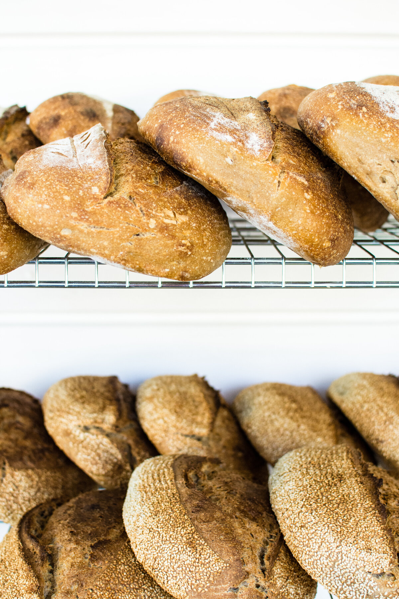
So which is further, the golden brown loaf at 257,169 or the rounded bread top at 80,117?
The rounded bread top.
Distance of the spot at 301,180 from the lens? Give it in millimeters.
466 millimeters.
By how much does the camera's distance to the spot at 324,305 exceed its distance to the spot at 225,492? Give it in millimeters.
233 millimeters.
